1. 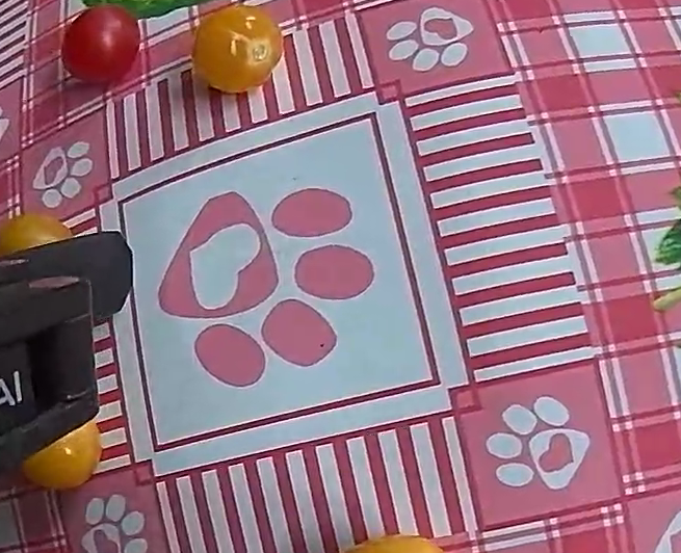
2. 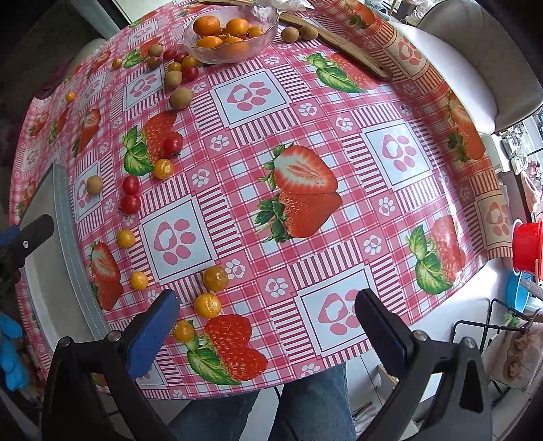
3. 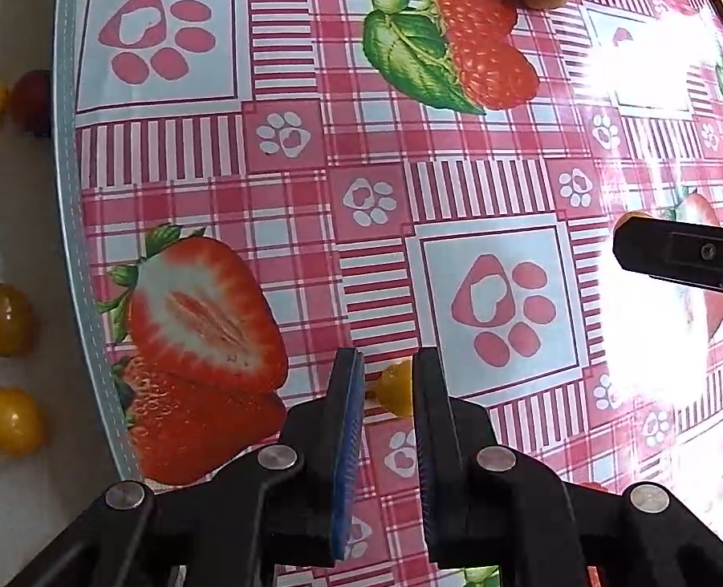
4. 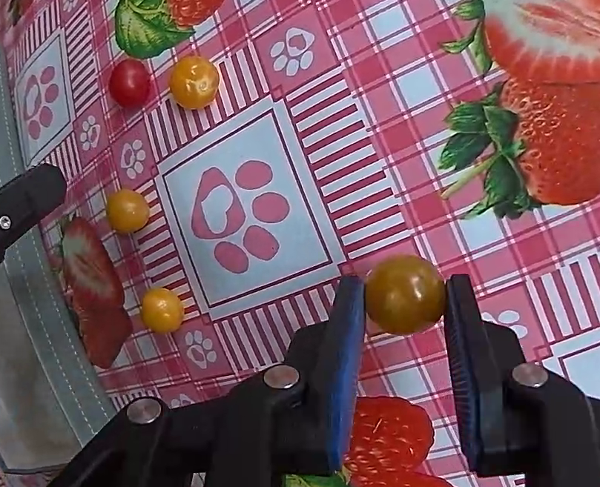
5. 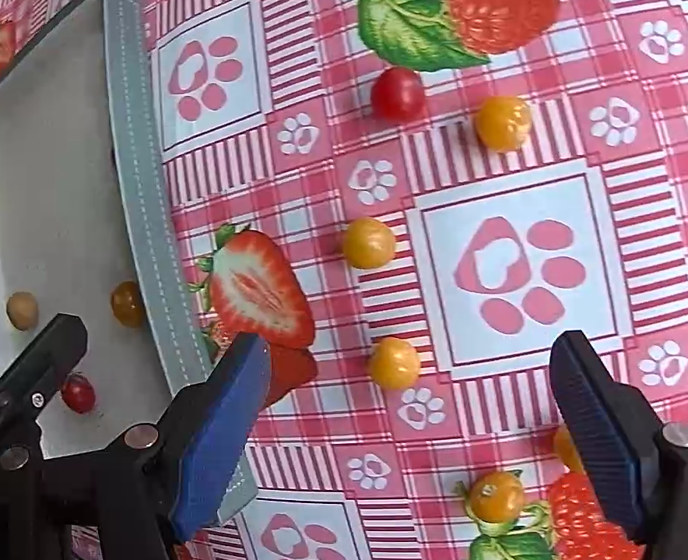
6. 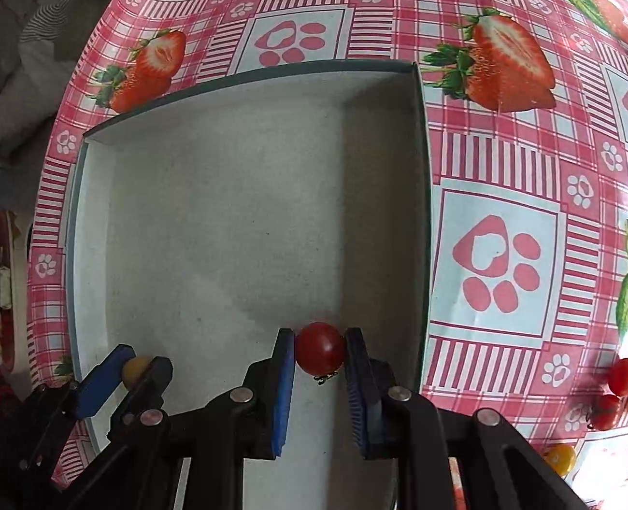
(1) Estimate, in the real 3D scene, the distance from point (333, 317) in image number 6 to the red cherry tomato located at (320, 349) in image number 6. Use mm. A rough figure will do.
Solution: 24 mm
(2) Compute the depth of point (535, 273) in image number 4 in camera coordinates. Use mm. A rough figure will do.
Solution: 134 mm
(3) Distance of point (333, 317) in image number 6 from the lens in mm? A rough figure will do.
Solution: 135 mm
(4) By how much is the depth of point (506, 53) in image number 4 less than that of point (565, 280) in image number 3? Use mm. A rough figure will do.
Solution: 75 mm
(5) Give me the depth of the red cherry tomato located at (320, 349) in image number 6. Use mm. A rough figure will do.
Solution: 114 mm
